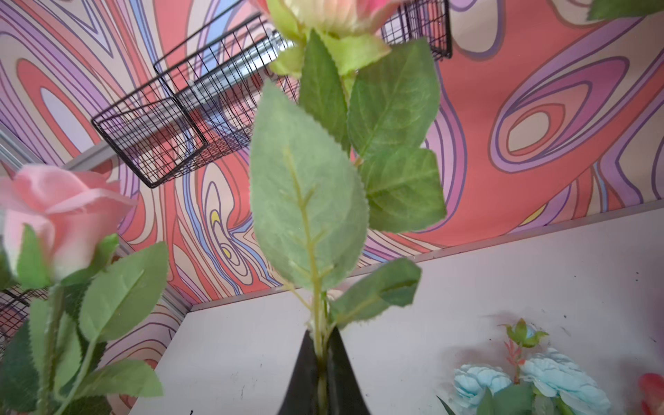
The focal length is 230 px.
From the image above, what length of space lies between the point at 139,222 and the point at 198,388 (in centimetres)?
40.4

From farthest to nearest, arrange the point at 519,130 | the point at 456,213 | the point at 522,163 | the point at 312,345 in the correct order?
1. the point at 456,213
2. the point at 522,163
3. the point at 519,130
4. the point at 312,345

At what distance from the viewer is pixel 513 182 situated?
1.391 feet

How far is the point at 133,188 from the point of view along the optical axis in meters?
0.550

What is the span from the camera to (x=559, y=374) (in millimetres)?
237

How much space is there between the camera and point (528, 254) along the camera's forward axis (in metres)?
0.411

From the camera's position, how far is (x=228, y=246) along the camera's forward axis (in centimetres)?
60.9

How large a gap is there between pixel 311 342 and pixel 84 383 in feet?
0.473

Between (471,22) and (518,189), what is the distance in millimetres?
284

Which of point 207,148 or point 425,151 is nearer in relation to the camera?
point 425,151

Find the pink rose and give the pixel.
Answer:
(61, 215)

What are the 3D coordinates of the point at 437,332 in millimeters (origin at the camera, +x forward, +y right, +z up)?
(375, 194, -190)

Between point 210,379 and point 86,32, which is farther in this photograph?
point 210,379

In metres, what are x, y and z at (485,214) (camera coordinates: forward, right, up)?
(0.462, 0.334, -0.014)

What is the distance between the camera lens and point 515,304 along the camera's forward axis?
1.182ft

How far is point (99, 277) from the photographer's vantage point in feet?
0.413

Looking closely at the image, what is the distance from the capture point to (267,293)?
0.637m

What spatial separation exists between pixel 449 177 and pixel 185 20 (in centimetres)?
51.8
